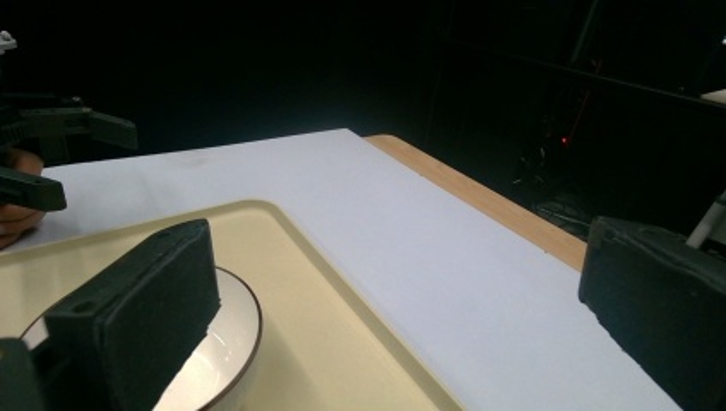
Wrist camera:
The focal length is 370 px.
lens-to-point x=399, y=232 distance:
41 cm
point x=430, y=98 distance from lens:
142 cm
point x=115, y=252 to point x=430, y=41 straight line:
117 cm
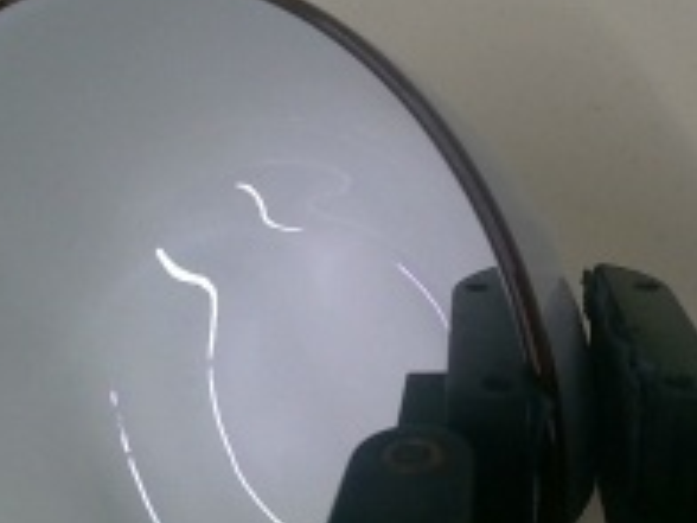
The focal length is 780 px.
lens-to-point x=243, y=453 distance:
14 cm
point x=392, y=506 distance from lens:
6 cm
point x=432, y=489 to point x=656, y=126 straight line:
10 cm
